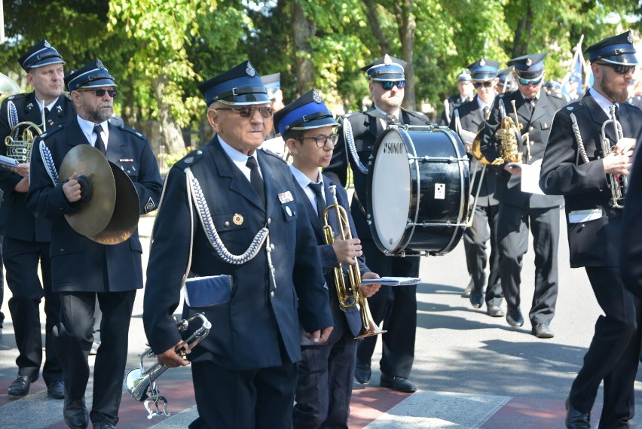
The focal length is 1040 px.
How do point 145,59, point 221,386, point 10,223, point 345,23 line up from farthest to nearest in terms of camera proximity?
point 345,23 > point 145,59 > point 10,223 > point 221,386

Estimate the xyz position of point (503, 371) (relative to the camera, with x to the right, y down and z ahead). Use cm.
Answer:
(135, 116, 771)

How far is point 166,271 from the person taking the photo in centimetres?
410

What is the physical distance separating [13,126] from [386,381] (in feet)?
10.3

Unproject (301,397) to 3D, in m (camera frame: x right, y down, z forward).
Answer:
(-0.09, 0.87, 4.93)

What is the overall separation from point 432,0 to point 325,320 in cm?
2368

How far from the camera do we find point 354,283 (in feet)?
17.3

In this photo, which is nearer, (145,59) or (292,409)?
(292,409)

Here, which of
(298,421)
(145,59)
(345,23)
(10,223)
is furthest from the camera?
(345,23)

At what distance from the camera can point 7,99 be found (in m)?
7.35

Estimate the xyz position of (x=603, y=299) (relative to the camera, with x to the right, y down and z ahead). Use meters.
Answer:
(1.58, 0.48, 5.82)

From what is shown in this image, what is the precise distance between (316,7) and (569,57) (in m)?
16.8

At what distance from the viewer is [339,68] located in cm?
2572

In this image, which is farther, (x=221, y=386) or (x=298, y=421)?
(x=298, y=421)

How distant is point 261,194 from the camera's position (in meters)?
4.31

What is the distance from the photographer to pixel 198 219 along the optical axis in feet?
13.7

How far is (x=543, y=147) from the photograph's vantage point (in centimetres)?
956

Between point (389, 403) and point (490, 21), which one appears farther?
point (490, 21)

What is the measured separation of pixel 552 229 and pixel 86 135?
4659 millimetres

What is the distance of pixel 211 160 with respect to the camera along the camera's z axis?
4277mm

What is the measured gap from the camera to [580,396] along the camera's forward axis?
5.86m

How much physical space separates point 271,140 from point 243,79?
412cm

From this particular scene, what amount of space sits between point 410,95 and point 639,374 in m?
20.7
